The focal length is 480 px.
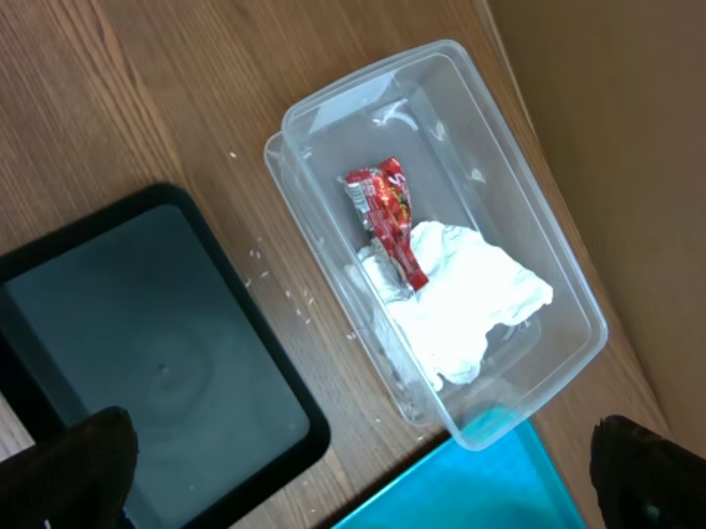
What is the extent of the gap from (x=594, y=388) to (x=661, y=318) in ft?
0.36

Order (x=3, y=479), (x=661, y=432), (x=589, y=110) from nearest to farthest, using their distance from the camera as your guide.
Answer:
1. (x=3, y=479)
2. (x=589, y=110)
3. (x=661, y=432)

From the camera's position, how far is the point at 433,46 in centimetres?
41.1

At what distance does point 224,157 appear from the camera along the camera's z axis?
450mm

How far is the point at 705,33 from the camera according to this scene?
0.37 meters

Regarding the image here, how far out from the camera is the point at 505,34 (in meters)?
0.56

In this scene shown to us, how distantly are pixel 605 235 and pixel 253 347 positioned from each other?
0.42 metres

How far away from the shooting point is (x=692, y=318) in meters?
0.49

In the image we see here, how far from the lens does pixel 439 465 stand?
48.5cm

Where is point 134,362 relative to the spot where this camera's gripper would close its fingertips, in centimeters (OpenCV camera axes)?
(-18.7, 4.9, 31.3)

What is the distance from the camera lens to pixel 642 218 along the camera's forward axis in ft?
1.62

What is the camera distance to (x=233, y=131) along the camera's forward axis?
0.46 meters

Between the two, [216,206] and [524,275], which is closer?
[216,206]

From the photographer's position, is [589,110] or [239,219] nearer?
[239,219]

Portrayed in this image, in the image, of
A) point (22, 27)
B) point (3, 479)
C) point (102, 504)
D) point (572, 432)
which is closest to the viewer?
point (3, 479)

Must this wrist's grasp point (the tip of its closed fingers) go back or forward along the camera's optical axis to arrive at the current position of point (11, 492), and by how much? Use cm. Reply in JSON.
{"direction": "back", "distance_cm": 3.1}

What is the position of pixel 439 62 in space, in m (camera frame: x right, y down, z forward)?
(0.079, -0.185, 0.435)

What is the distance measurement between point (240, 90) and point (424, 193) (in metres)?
0.21

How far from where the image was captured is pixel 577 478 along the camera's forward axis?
539 millimetres

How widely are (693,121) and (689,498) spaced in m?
0.45

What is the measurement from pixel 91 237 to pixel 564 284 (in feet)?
1.40

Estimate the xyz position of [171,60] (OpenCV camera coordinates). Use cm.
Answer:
(-16.7, -18.8, 44.3)

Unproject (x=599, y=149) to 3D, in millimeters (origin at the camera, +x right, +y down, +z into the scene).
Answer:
(268, -126, 509)

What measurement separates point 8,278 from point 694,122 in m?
0.59

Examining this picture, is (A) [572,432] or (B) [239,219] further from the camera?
(A) [572,432]

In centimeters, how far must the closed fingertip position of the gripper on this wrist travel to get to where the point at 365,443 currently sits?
39.7

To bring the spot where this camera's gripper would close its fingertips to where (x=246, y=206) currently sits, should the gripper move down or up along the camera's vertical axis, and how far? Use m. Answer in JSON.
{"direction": "up", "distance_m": 0.089}
